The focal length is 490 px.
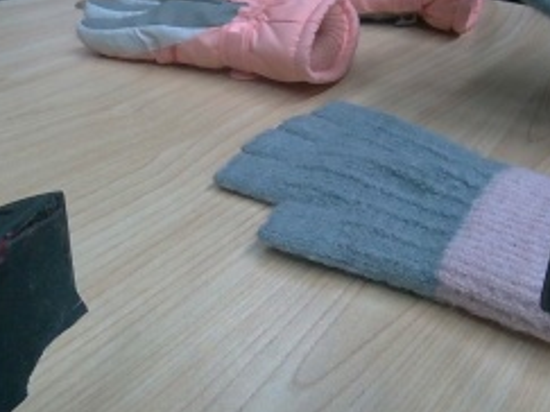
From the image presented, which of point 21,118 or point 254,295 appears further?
point 21,118

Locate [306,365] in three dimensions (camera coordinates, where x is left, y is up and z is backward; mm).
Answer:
(-9, -47, -147)

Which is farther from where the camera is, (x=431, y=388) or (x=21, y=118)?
(x=21, y=118)

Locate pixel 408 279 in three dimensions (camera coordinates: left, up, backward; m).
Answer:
(-0.044, -0.024, -0.165)

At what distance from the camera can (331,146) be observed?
0.228 meters

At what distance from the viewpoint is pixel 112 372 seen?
5.68 inches

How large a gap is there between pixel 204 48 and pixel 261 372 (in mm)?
215

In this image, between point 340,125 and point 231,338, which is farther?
point 340,125

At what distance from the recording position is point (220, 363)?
148 mm

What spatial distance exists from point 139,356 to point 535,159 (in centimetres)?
20.3

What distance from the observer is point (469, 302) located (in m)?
0.159

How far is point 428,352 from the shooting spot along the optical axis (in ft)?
0.498

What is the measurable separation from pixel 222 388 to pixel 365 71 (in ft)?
0.798

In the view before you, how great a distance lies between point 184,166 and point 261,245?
0.067 metres

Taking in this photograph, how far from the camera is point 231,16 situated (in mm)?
296

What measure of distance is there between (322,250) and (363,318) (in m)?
0.027

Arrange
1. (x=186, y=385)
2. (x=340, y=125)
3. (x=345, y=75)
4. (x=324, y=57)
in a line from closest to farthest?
(x=186, y=385) < (x=340, y=125) < (x=324, y=57) < (x=345, y=75)

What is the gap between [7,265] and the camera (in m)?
0.071

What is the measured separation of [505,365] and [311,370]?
0.058m

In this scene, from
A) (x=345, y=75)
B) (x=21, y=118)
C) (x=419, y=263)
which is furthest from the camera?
(x=345, y=75)

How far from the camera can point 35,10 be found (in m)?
0.437

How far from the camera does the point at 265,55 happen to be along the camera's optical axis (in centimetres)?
28.0

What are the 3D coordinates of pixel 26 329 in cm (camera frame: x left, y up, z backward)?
(3.8, -1.9, -7.4)
